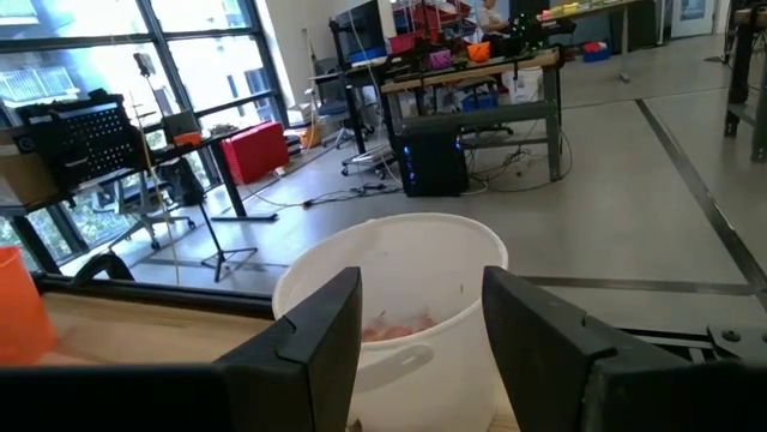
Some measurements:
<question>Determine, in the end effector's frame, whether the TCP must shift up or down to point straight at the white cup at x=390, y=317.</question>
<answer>In gripper coordinates, the vertical direction toward the white cup at x=390, y=317 is down.</answer>
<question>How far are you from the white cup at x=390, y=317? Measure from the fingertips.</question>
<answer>Straight-line range from the fingertips to the white cup at x=390, y=317: 0.198 m.</answer>
